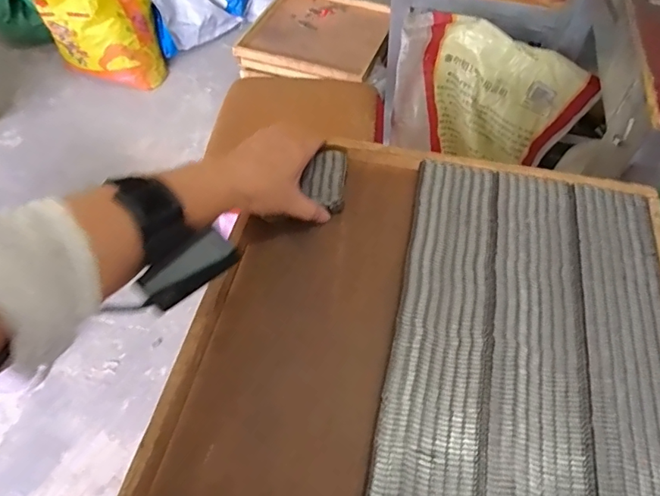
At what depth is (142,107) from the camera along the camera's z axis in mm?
1704

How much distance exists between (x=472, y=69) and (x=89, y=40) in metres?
1.24

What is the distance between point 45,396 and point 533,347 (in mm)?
1090

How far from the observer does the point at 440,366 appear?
14.98 inches

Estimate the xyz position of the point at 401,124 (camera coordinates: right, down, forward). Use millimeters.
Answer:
(145, -243, 897)

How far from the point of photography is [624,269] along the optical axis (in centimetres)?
41.2

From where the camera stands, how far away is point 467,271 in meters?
0.42

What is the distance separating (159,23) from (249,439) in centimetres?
152.9

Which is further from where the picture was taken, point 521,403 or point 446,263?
point 446,263

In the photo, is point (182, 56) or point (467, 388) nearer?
point (467, 388)

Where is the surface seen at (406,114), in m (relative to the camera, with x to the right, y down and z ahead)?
(0.153, -0.260, 0.889)

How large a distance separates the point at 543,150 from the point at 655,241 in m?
0.61

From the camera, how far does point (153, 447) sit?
1.194ft

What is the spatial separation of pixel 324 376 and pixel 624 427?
23.3 centimetres

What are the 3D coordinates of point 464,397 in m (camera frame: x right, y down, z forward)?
(0.105, 0.113, 0.366)

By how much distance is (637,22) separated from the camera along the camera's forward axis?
1.794ft

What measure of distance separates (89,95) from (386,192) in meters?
1.53

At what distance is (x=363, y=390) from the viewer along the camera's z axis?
15.87 inches

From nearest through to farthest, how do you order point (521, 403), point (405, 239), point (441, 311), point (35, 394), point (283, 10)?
1. point (521, 403)
2. point (441, 311)
3. point (405, 239)
4. point (35, 394)
5. point (283, 10)

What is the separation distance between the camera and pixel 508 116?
2.906ft

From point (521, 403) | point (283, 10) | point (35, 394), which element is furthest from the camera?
point (283, 10)

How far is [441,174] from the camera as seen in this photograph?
18.87 inches

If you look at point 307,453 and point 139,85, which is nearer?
point 307,453
